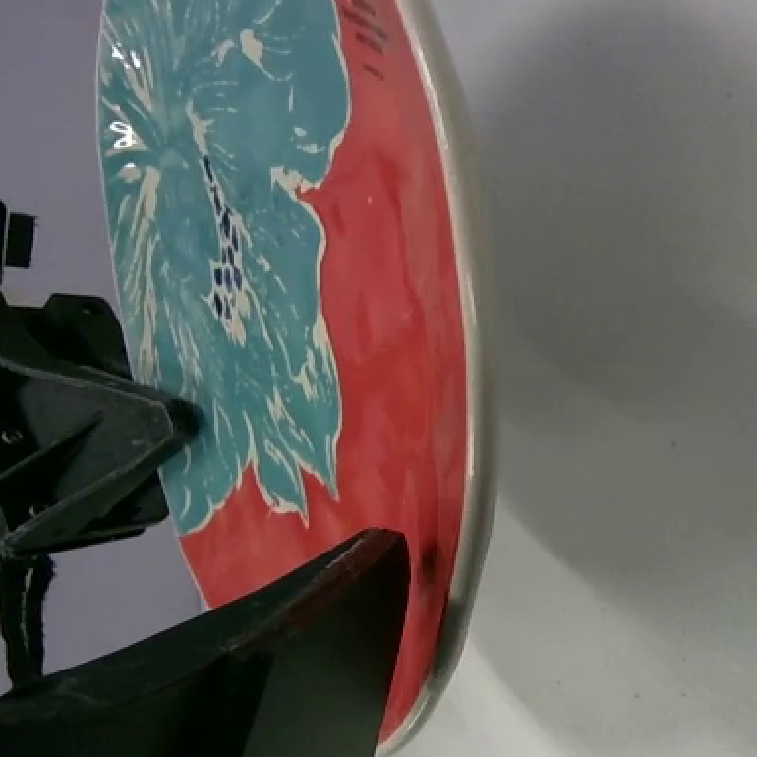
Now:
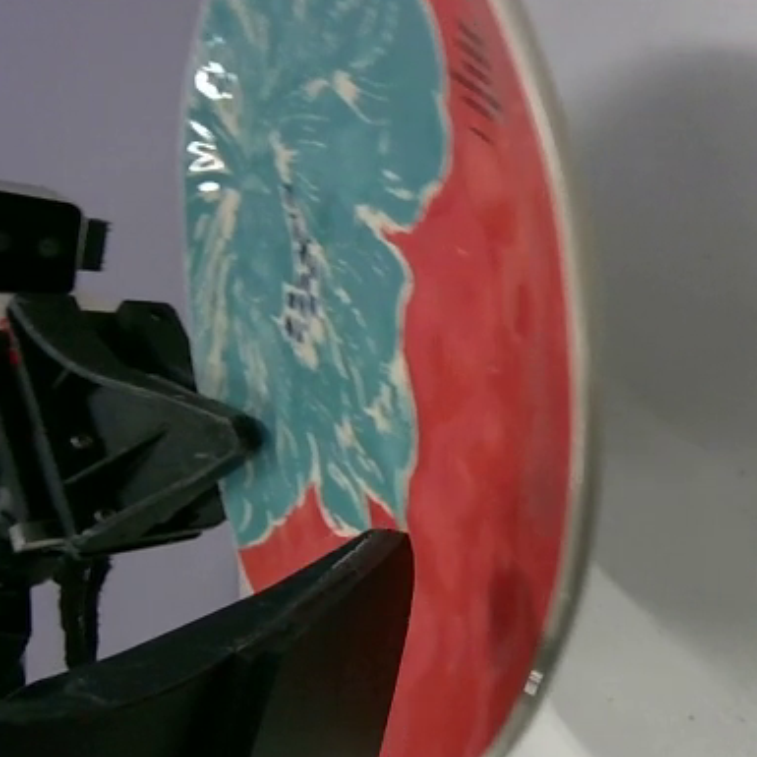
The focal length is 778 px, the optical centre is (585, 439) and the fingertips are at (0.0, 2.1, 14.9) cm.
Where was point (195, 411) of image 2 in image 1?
[129, 398]
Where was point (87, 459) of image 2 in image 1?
[18, 454]
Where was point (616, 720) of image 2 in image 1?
[564, 697]
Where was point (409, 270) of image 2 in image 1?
[323, 227]
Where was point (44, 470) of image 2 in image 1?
out of view
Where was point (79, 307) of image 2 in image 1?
[7, 303]
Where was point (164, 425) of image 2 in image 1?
[97, 414]
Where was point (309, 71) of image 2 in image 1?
[216, 34]
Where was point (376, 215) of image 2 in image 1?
[289, 175]
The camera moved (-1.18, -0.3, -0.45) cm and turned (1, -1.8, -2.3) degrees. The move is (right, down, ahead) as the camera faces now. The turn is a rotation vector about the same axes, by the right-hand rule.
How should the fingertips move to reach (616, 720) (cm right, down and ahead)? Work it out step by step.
Match in image 1: (564, 697)
Lens distortion: small
Without the rotation = (564, 697) rotated by (-1, 1.8, 2.3) degrees = (578, 711)
Parallax in x = 578 - 616 = -38 px
Pixels from centre = 578 - 585 = -7 px
Depth = (focal length · move right - pixels from centre · move ahead) / parallax = (778 · (-1.18) - (-7) · (-0.45)) / (-38) = (-918.04 - 3.15) / (-38) = -921.19 / (-38) = 24.2 cm
Right of the camera = (x - centre x) · depth / focal length = (616 - 585) · 24.2 / 778 = 1.0 cm
Down from the camera = (y - centre y) · depth / focal length = (720 - 439) · 24.2 / 778 = 8.7 cm
From the fingertips = (right, down, depth) - fingertips = (1.0, 8.7, 24.2) - (0.0, 2.1, 14.9) = (1.0, 6.6, 9.3) cm
Between the fingers? no
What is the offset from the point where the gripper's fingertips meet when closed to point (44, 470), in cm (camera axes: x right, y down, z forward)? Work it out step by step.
Match in image 1: out of view, so can't triangulate
Depth by eye ≈ 28.0 cm
Right of the camera ≈ -19.8 cm
Down from the camera ≈ 1.2 cm
From the fingertips = (right, down, depth) - fingertips = (-19.8, 1.2, 28.0) - (0.0, 2.1, 14.9) = (-19.8, -0.9, 13.1) cm
Between the fingers? no
